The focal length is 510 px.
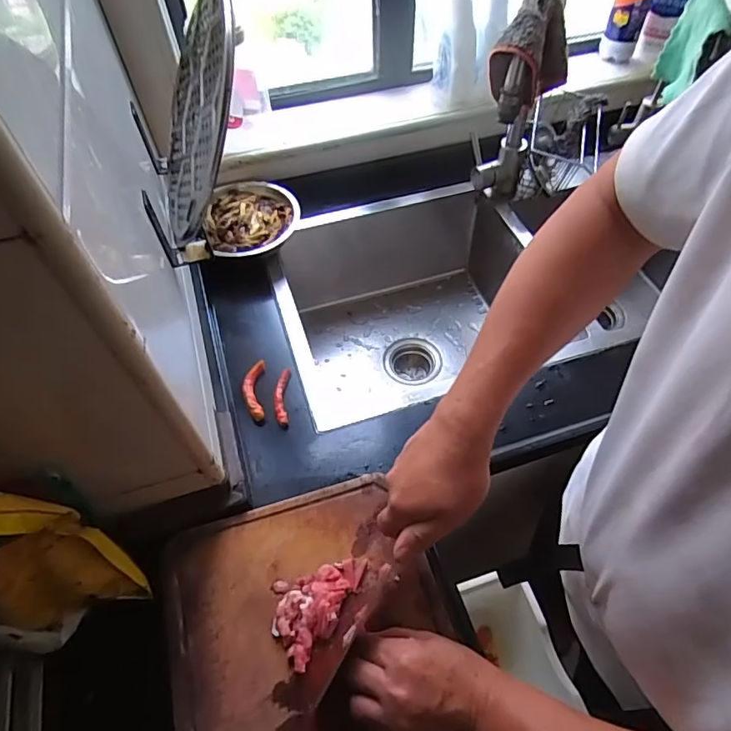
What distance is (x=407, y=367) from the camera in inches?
39.69

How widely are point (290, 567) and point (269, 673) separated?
0.323ft

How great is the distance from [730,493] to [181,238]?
0.576 m

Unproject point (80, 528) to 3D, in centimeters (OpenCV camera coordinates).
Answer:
(-25.8, 14.8, 46.7)

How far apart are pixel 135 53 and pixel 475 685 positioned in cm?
81.0

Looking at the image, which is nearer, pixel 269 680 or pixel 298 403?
pixel 269 680

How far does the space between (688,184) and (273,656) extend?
0.516 meters

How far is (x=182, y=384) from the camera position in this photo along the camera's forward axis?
0.605m

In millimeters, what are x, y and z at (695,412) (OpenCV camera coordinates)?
(175, 25, 265)

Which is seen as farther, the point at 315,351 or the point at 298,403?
the point at 315,351

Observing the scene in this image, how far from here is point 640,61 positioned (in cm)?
97.1

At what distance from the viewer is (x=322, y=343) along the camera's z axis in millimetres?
994

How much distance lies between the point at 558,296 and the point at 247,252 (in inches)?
20.26

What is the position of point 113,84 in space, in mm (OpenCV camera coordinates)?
(-303, -338, 636)

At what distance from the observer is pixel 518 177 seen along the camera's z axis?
885mm

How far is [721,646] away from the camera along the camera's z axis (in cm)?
26.4

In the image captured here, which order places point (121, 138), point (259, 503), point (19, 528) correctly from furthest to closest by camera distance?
point (121, 138), point (259, 503), point (19, 528)

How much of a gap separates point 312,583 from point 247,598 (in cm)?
6.8

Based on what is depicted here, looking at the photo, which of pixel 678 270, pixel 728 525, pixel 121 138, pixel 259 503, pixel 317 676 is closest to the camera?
pixel 728 525

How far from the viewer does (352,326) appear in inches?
39.92

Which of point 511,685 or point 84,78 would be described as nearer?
point 511,685

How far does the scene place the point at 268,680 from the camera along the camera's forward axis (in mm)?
476

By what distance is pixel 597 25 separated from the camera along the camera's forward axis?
1.088 meters
